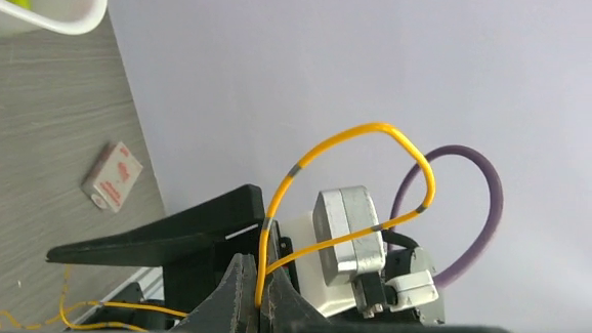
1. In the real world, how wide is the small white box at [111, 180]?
Approximately 74 millimetres.
